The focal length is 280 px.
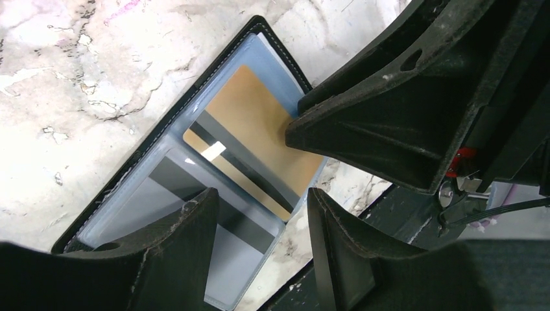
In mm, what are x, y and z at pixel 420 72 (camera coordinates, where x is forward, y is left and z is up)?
(102, -52, 31)

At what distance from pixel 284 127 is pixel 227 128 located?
0.04m

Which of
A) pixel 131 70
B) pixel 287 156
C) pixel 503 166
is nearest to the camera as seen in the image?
pixel 503 166

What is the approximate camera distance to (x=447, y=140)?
0.12 metres

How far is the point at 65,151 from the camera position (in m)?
0.12

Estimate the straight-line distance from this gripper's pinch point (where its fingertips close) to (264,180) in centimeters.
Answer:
2.2

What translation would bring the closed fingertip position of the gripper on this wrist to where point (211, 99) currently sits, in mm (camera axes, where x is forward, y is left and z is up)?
(1, 28, 51)

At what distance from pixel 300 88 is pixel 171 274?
140 mm

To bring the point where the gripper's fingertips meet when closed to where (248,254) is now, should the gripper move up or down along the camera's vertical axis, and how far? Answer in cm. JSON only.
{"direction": "down", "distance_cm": 3.9}

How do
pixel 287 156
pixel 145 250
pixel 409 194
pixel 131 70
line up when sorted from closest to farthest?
pixel 145 250
pixel 131 70
pixel 287 156
pixel 409 194

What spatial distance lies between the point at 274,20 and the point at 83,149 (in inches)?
5.07

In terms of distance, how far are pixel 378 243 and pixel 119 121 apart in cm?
12.4

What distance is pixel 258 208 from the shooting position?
0.17m

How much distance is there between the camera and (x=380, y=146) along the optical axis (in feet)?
0.47

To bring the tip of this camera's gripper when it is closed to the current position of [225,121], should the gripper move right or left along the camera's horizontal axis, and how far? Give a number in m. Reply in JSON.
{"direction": "left", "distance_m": 0.021}

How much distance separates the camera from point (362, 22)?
8.63 inches

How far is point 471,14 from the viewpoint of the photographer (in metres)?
0.08

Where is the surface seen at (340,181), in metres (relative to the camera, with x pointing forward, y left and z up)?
(0.221, -0.049, -0.018)

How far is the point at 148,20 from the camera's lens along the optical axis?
0.445ft

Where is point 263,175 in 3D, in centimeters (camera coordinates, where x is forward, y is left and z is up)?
(16.9, 0.8, -1.0)

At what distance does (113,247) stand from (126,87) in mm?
88

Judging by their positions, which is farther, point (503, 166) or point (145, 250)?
point (503, 166)

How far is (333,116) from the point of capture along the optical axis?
138 millimetres

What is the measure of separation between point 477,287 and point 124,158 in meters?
0.14

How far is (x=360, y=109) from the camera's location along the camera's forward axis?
0.13 meters

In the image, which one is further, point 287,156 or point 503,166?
point 287,156

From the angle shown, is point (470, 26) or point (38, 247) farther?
point (38, 247)
